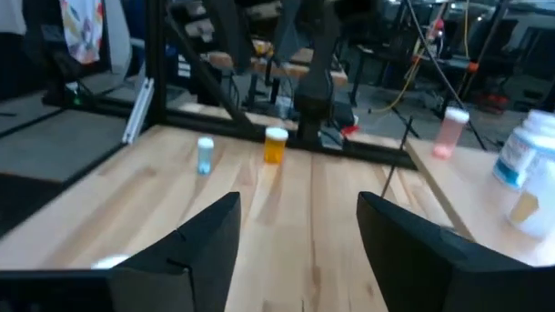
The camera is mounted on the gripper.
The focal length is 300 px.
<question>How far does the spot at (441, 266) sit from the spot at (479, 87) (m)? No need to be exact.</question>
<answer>4.81 m</answer>
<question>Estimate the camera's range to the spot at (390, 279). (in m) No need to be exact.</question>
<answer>0.08 m</answer>
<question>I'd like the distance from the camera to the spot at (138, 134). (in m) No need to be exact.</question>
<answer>0.66 m</answer>
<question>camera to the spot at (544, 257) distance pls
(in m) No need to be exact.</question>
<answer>0.23 m</answer>
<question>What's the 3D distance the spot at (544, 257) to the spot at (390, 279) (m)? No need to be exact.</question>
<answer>0.24 m</answer>
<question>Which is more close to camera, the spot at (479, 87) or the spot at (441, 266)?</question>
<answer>the spot at (441, 266)</answer>
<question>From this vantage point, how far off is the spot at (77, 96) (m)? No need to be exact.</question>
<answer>0.72 m</answer>
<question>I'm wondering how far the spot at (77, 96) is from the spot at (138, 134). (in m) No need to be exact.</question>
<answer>0.21 m</answer>
